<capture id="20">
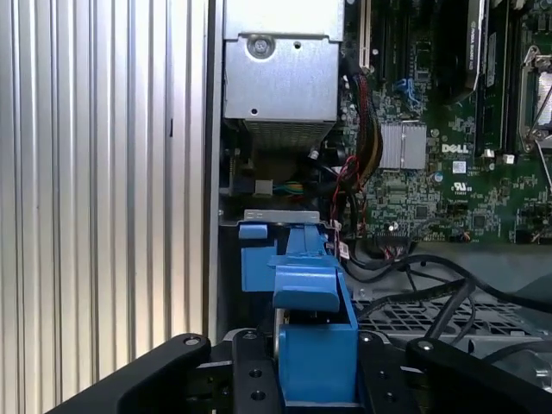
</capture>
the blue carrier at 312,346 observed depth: 3.9 inches
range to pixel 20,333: 14.0 inches
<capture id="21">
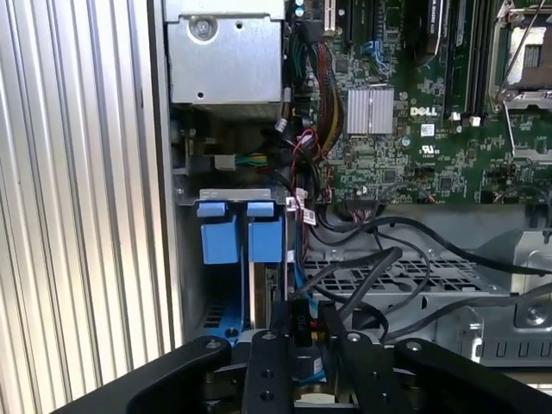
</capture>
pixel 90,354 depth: 15.5 inches
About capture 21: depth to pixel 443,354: 3.9 inches
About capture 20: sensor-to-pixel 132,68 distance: 13.7 inches
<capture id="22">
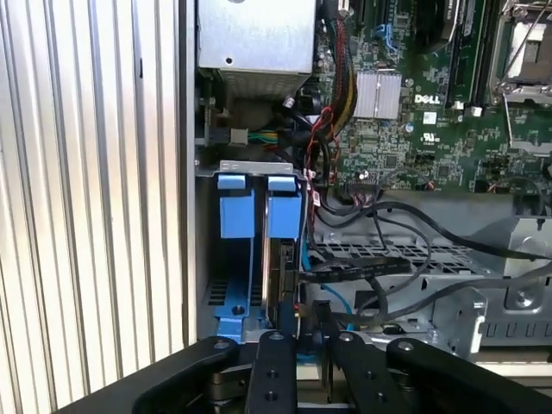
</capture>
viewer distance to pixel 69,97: 13.0 inches
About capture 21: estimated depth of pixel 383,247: 14.7 inches
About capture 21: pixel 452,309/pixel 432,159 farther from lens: Pixel 432,159
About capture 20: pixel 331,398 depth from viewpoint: 3.8 inches
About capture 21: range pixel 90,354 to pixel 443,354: 16.4 inches
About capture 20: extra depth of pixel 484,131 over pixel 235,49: 5.4 inches
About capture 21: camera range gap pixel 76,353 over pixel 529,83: 2.6 inches
